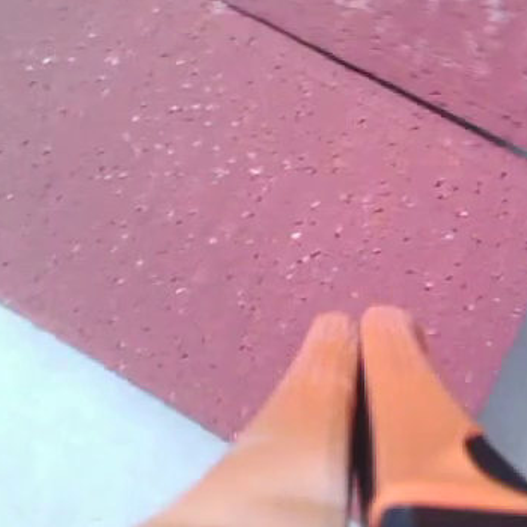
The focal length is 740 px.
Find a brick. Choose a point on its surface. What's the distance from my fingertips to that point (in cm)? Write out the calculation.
Where the fingertips would meet: at (361, 367), depth ≈ 12.0 cm
Brick: at (125, 157), depth ≈ 23.0 cm
Forward = object depth - fingertip depth = 23.0 - 12.0 = 11.0 cm
Right of the fingertips ≈ -7.3 cm
Down from the fingertips ≈ -3.6 cm
Total distance = √(forward² + right² + down²) = √(11.0² + (-7.3)² + (-3.6)²) = 13.7 cm
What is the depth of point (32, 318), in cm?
21.9
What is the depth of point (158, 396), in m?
0.215
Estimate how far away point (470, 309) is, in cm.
22.1
